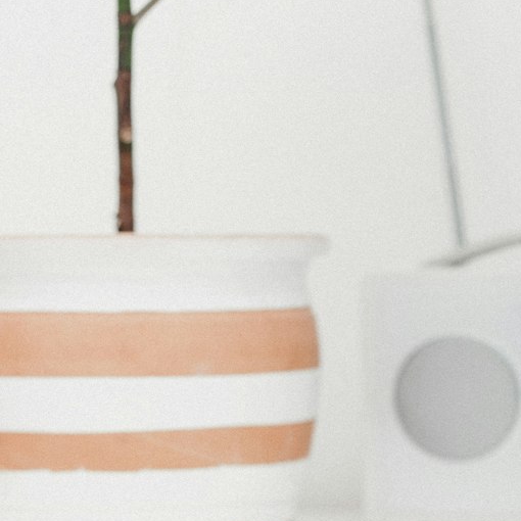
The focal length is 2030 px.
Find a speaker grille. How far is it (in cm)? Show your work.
Pixel: (457, 398)
Edge pixels: (404, 365), (509, 431)
Apparent span = √((509 - 404)² + (431 - 365)²) = 124 px
Actual span ≈ 7.0 cm
Distance from the camera = focal length · actual span / apparent span = 2030 · 7.0 / 124 = 114.6 cm
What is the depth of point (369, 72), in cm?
128.3
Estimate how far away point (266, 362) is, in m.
1.005
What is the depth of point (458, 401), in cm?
114.3
